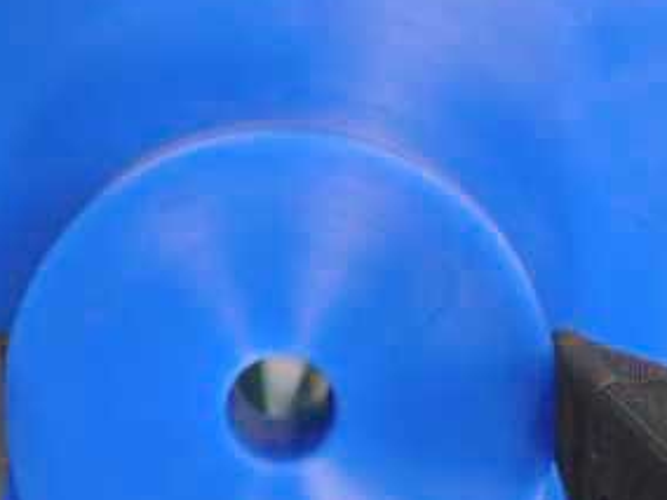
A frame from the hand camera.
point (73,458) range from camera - 165 millimetres
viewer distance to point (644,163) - 184 millimetres
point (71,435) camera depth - 164 millimetres
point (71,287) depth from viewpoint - 161 millimetres
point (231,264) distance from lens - 163 millimetres
